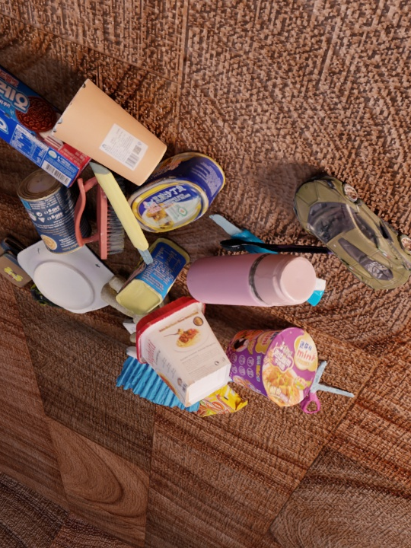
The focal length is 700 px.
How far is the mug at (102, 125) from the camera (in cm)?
82.8
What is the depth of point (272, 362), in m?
0.965
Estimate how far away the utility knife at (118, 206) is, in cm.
89.8
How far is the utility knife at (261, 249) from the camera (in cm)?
89.7
